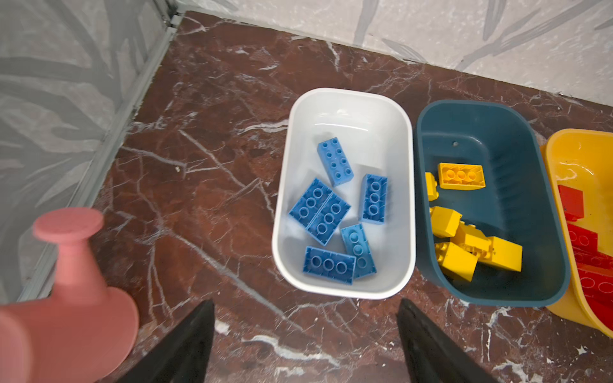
The pink watering can at (66, 298) to pixel (346, 351), how far? (in cm)
30.4
Distance of the pink watering can at (66, 298) from the lens? (in cm)
20.4
So is pixel (346, 351) further from the camera than 51cm, would you say? Yes or no?
No.
Could you estimate how far pixel (118, 33) is from the camera? (in cm)
37.2
For the log: distance between pixel (205, 152) and pixel (345, 235)? (in cm)
24.4
Let me check the distance from pixel (480, 146) to pixel (250, 249). (in cm)
39.4
Determine whether pixel (250, 249) is located at a distance greater than 75cm from the camera. Yes or no?
No.
